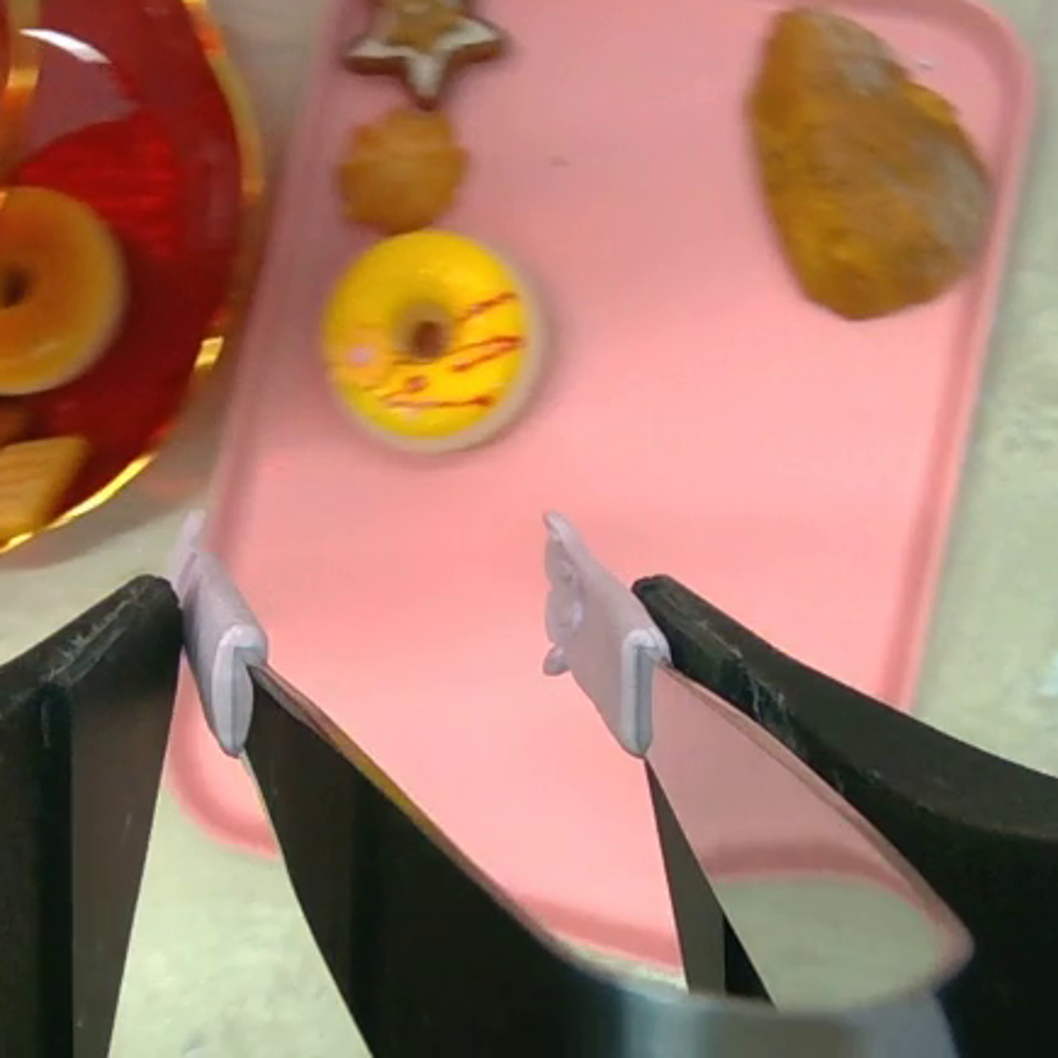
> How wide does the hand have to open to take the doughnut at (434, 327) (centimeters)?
6.6
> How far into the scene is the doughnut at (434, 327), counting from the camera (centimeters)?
32.1
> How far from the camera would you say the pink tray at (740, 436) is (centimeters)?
32.7
